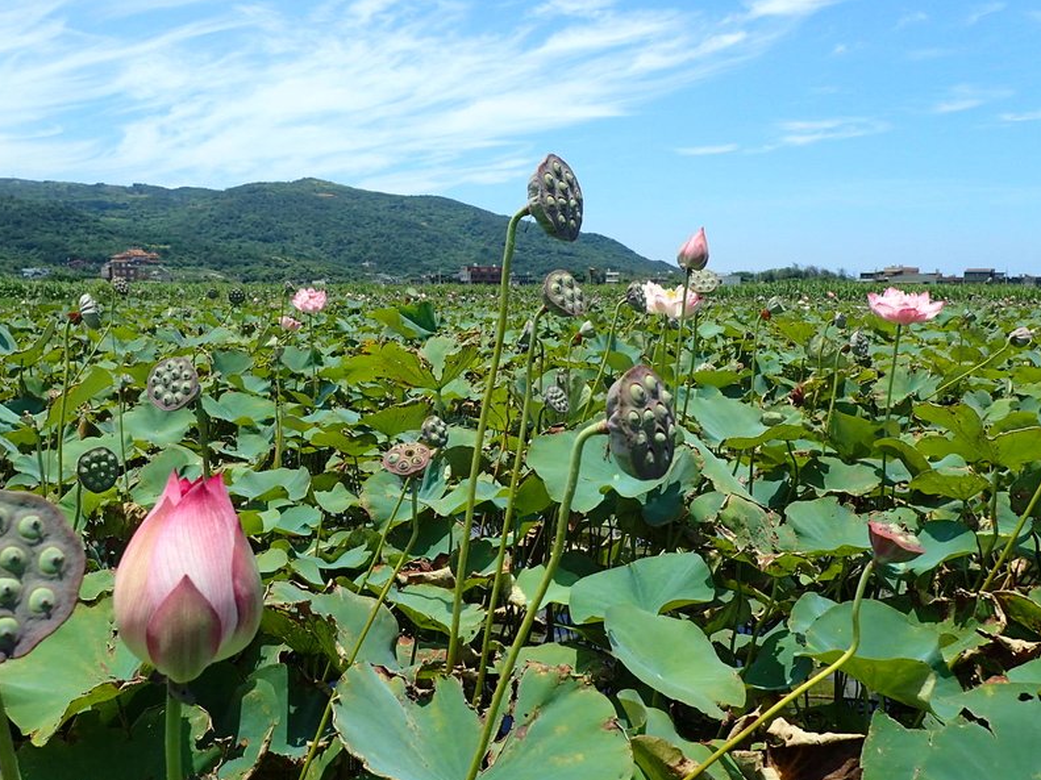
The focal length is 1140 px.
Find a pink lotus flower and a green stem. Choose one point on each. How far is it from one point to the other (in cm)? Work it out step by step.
Pink lotus flower: at (188, 582), depth ≈ 64.8 cm
Green stem: at (479, 437), depth ≈ 105.6 cm
Offset across the image ≈ 18.6 cm
Depth offset = 105.6 - 64.8 = 40.8 cm
Distance = sqrt(offset across the image^2 + depth offset^2) = sqrt(18.6^2 + 40.8^2) = 44.8 cm
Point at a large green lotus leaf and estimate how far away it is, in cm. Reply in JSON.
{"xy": [521, 770], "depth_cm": 102.0}
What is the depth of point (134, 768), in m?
1.033
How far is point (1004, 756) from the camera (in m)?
0.991
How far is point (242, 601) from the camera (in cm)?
67.8
